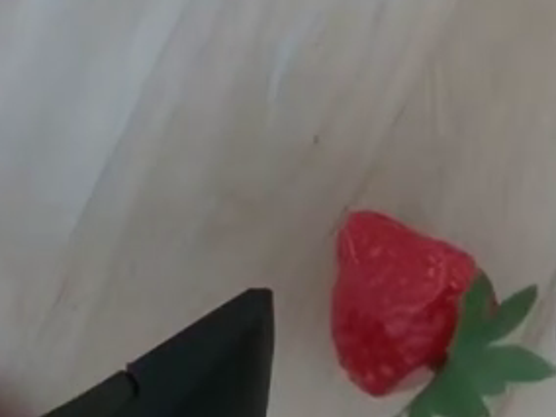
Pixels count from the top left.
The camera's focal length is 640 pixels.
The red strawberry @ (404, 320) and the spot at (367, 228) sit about 2.2 centimeters from each other.
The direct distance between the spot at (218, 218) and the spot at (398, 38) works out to 5.1 centimeters.
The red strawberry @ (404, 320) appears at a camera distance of 10.3 centimeters.
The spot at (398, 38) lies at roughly 12.6 centimeters from the camera.
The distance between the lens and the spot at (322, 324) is 13.1 centimeters.
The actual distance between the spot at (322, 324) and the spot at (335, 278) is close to 1.7 centimeters.
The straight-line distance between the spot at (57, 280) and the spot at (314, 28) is 7.0 centimeters.
